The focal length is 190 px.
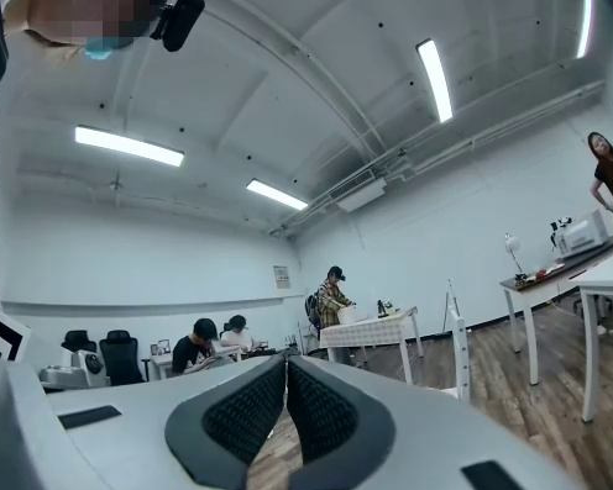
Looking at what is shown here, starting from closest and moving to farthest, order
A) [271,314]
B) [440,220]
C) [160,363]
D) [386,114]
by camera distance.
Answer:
[160,363], [386,114], [440,220], [271,314]

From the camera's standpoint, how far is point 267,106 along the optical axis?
2.153 meters

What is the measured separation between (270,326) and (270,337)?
230mm

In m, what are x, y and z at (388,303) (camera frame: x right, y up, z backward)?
(1.061, -0.726, -2.216)

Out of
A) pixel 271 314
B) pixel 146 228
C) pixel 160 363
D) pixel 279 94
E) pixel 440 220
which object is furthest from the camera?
pixel 271 314

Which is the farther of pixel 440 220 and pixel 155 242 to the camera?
pixel 440 220

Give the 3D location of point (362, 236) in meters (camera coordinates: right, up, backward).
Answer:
(1.225, 0.195, -3.992)

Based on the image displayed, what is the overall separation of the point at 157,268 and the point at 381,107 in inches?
171.02

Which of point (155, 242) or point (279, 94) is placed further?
point (155, 242)

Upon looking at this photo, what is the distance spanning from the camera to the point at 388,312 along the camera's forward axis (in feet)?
7.035

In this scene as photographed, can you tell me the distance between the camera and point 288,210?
14.019ft

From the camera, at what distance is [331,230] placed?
4.502 m

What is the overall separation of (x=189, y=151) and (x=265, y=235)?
2.518 m

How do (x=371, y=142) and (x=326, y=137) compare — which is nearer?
(x=326, y=137)

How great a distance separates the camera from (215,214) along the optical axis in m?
3.312

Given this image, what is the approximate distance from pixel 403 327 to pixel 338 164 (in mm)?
3378

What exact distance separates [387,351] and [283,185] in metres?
3.700

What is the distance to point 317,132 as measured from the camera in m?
2.748

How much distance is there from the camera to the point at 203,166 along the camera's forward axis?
252.7 centimetres

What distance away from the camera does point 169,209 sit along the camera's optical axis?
271.3 centimetres

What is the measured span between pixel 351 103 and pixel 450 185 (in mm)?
2285

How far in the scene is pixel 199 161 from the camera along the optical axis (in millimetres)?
2429

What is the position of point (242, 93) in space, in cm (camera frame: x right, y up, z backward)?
(-74.2, 191.7, -189.5)
